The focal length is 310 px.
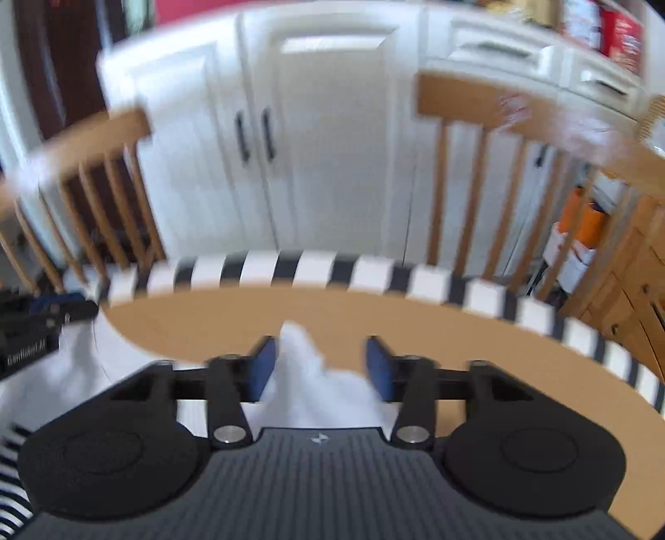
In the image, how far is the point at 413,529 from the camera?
33 mm

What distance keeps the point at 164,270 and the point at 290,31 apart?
63.4 centimetres

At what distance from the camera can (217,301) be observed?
9.12 inches

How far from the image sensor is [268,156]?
0.798 metres

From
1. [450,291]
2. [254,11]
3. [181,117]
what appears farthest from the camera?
[181,117]

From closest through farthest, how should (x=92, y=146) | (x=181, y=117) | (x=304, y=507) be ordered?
1. (x=304, y=507)
2. (x=92, y=146)
3. (x=181, y=117)

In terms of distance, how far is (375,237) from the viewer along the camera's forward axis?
3.241 feet

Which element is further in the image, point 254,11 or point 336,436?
point 254,11

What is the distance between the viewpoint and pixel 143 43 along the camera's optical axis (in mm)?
539

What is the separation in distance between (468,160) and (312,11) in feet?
1.861

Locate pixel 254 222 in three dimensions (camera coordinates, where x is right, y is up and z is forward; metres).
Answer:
(-0.214, 0.161, 0.957)

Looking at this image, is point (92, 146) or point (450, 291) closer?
point (450, 291)

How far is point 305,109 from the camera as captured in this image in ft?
2.300

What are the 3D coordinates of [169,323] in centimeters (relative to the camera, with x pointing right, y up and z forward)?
(-11.9, -3.9, 21.9)

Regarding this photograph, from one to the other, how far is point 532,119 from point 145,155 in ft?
3.138

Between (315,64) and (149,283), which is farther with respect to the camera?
(315,64)

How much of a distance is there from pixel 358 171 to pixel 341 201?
11.1cm

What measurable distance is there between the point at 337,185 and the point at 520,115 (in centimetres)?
61.6

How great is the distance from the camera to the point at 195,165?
2.680 feet

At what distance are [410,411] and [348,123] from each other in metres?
0.781

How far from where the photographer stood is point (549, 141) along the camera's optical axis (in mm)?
278

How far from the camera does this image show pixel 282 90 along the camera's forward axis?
2.189 ft

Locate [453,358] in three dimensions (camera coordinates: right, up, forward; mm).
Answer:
(85, -55, 184)
